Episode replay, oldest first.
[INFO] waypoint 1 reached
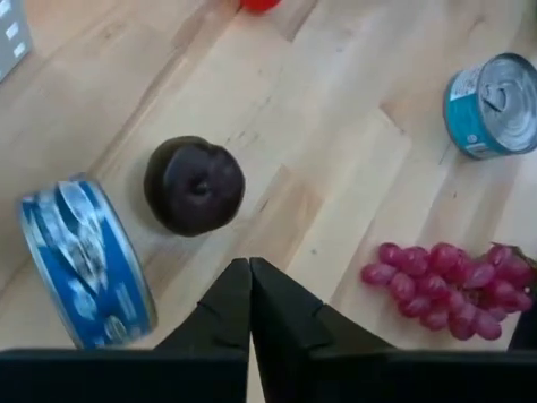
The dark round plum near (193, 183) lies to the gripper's left.
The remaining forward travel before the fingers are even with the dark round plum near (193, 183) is 8.3 cm.
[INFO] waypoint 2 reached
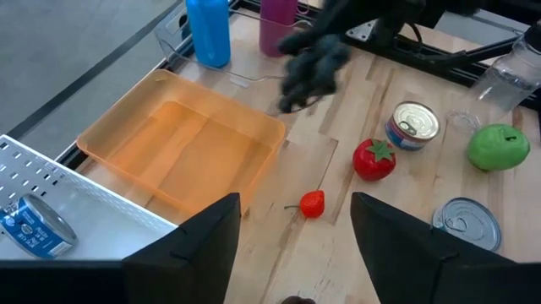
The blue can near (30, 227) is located 34.4 cm from the end effector's fingertips.
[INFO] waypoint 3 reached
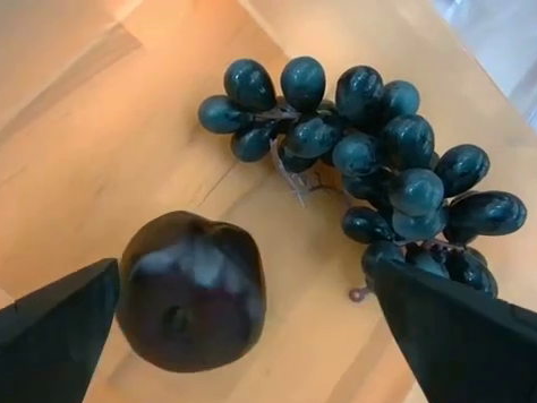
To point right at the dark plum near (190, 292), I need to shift 1.8 cm to the left and 1.2 cm down.
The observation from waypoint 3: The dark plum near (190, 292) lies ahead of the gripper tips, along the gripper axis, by 0.6 cm.
